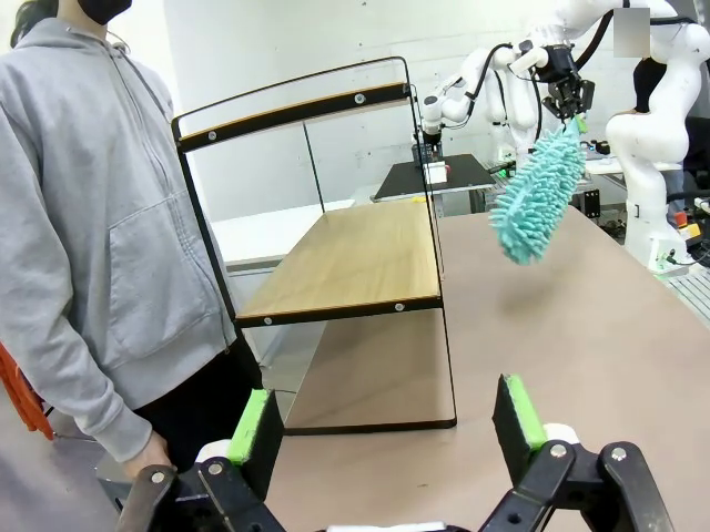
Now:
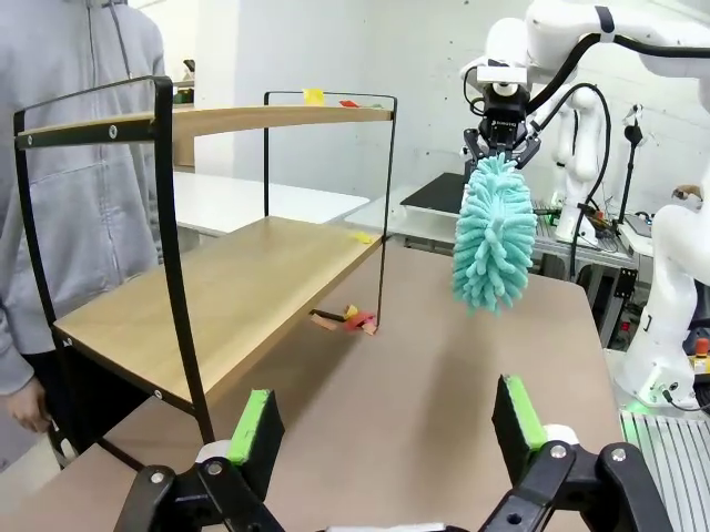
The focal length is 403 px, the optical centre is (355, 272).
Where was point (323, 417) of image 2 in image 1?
[456, 337]
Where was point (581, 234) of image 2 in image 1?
hidden
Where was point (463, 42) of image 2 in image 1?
[372, 41]
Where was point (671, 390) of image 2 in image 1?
[672, 255]
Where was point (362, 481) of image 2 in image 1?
[517, 360]
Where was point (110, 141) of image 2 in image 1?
[355, 106]
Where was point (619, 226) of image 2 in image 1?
hidden
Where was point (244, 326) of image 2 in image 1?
[413, 257]
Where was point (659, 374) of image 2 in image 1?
[658, 246]
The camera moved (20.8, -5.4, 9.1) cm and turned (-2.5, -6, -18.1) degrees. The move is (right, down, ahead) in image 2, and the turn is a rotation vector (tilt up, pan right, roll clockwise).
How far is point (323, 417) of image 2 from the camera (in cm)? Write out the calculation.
Match in image 1: (456, 337)
Lens distortion: too large to triangulate
Depth by eye ≈ 45.9 cm
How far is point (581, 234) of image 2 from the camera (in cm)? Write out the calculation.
Match in image 1: hidden, so can't triangulate
Depth by eye ≈ 167.1 cm
